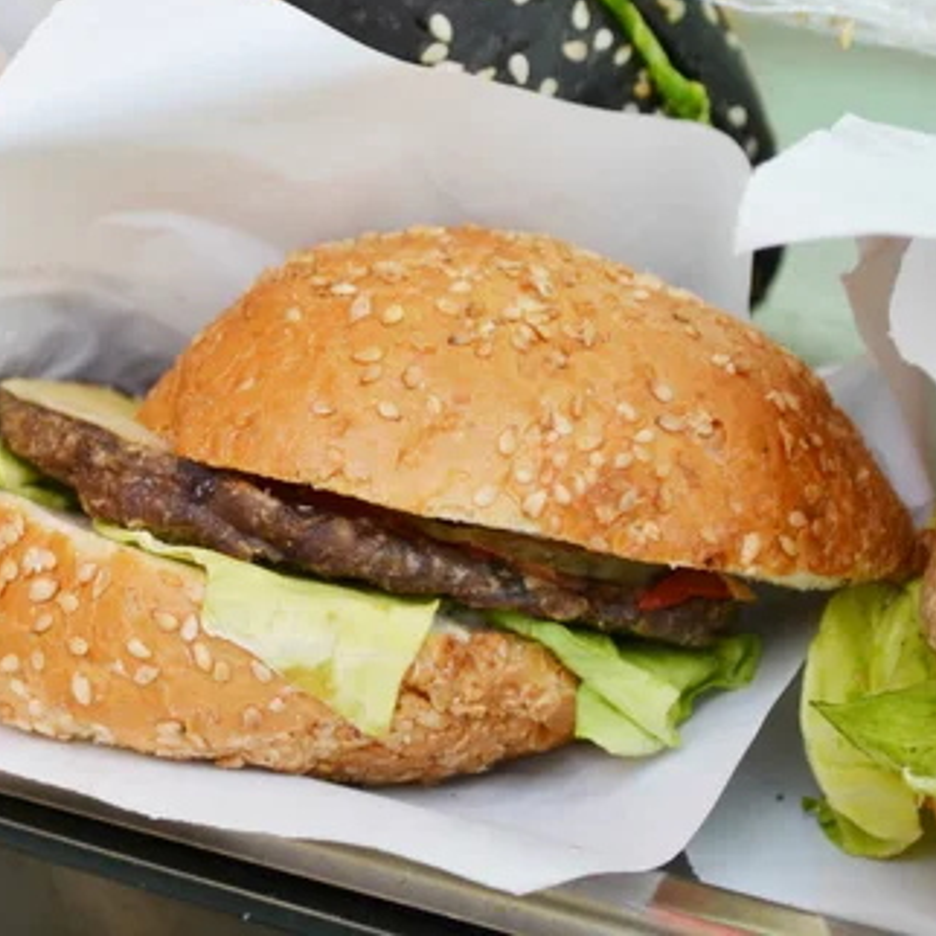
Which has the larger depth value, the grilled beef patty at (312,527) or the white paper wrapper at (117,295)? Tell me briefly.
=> The white paper wrapper.
